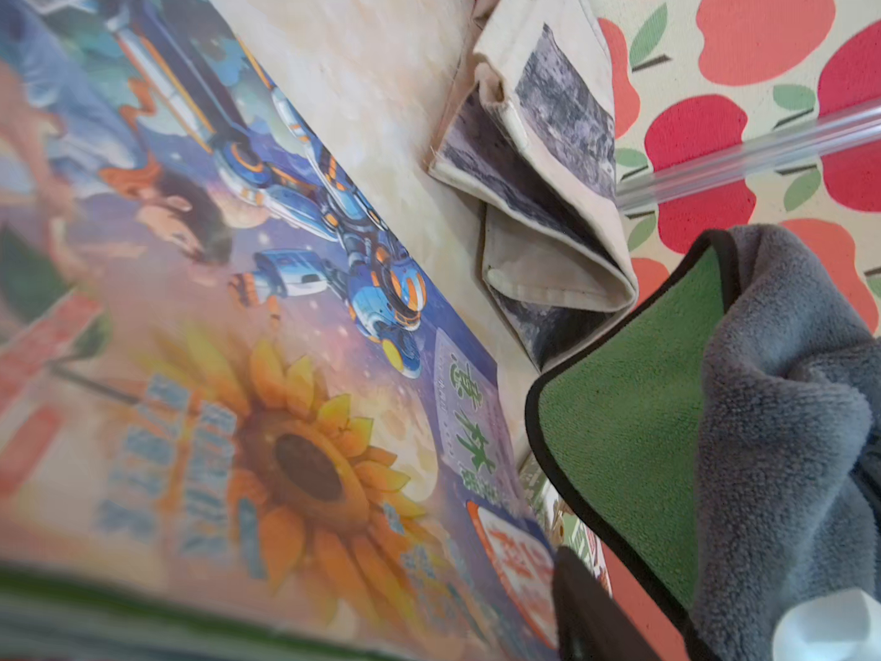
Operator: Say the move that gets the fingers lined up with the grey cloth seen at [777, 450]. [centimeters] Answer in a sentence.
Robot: Shift 10 cm to the right and 0 cm up.
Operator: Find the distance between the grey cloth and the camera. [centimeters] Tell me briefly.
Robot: Somewhere near 12 cm.
